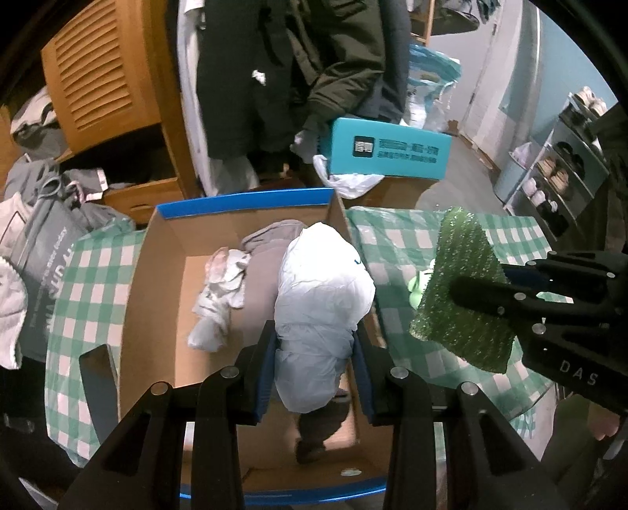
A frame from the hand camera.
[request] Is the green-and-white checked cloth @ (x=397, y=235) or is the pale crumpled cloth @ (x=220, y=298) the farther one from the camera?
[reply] The green-and-white checked cloth, by depth.
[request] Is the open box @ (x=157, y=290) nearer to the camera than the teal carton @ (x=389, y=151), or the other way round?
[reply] The open box, I think.
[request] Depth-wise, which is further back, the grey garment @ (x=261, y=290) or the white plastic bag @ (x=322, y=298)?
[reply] The farther one is the grey garment.
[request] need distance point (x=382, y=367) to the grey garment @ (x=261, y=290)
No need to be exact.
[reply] About 20 centimetres, straight-line.
